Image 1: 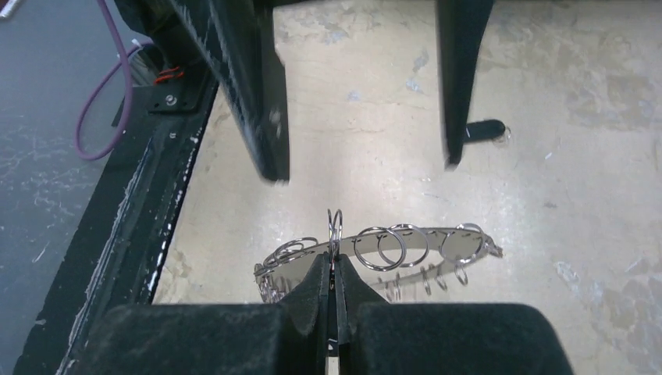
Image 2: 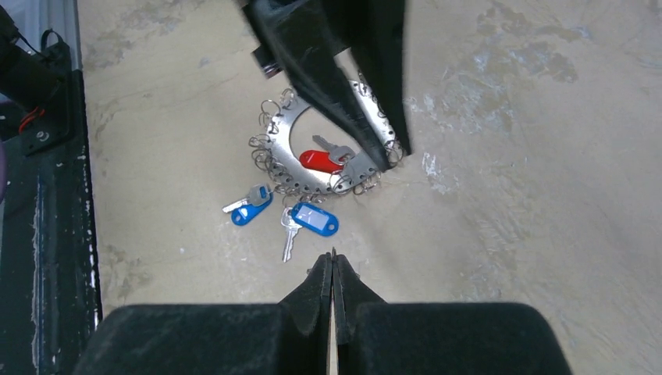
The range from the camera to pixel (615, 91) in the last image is 31.1cm.
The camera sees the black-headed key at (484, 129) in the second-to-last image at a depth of 34.5cm.
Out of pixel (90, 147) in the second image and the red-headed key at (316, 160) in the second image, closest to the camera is the red-headed key at (316, 160) in the second image.
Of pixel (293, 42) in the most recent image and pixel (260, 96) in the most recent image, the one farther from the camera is pixel (260, 96) in the most recent image.
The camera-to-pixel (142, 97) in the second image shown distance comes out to 44.6cm.
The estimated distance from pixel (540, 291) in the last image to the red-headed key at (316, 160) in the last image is 22.7cm.
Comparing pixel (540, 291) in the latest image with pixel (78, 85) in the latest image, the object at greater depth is pixel (78, 85) in the latest image.
